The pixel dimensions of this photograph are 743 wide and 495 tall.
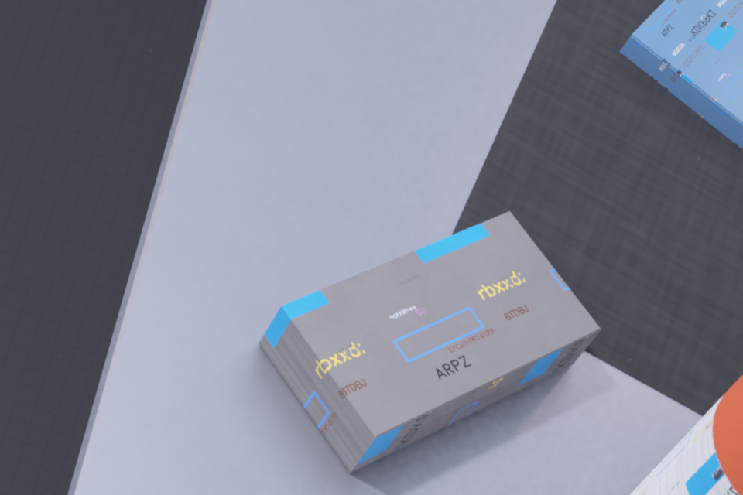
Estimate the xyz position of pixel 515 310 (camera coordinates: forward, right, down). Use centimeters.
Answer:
(116.1, 7.8, 3.4)

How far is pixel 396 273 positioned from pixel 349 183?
0.096m

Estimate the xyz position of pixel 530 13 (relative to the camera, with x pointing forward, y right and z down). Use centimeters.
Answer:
(136.7, 10.2, -15.0)

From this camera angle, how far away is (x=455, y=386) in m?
1.114

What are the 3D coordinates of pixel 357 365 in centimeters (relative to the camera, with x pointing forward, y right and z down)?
(109.8, -0.7, 6.1)

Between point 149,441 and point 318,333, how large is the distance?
103 millimetres

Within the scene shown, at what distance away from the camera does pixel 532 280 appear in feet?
3.866

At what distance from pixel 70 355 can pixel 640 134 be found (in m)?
0.865

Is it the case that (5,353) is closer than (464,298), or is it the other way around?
(464,298)

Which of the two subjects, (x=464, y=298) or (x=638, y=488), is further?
(x=464, y=298)

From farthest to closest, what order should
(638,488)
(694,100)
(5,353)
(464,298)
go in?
(5,353) > (694,100) > (464,298) > (638,488)

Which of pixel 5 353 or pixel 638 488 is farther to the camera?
pixel 5 353

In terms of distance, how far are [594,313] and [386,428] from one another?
0.201 m

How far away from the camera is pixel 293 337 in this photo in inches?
43.44

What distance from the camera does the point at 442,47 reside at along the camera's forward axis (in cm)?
131.7

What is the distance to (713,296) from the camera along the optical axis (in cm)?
127.8

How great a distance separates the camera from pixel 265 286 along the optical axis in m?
1.155

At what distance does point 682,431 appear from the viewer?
1207mm

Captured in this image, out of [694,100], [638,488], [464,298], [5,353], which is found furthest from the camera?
[5,353]

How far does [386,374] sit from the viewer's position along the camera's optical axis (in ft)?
3.614

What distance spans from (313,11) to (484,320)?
252mm

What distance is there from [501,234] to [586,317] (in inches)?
2.59

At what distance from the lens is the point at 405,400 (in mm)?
1096
